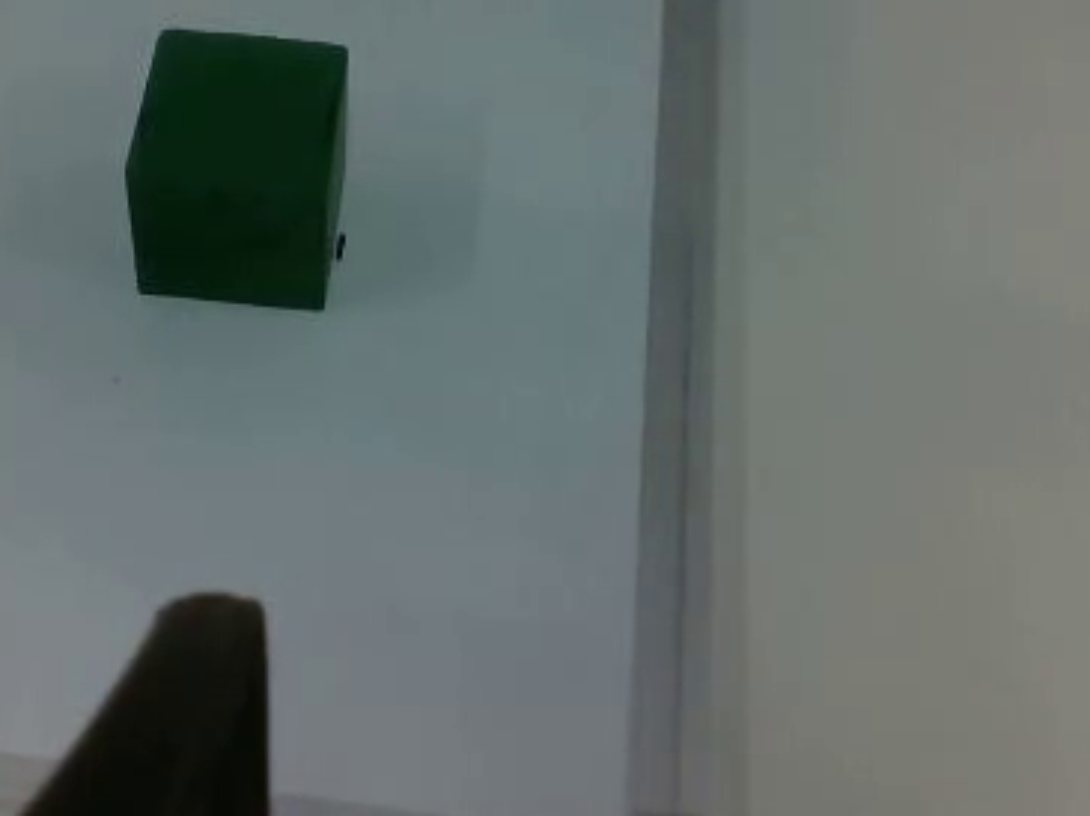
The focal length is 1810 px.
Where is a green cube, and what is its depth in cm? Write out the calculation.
Pixel: (233, 174)
Edge pixels: (221, 298), (248, 38)
Span in pixels = sqrt((248 - 221)^2 + (298 - 38)^2) = 261 px
Actual span: about 6.7 cm
Depth = focal length * actual span / span in pixels = 1810 * 6.7 / 261 = 46.5 cm
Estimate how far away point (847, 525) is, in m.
0.432
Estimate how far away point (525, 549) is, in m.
0.422
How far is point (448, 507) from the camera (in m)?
0.429
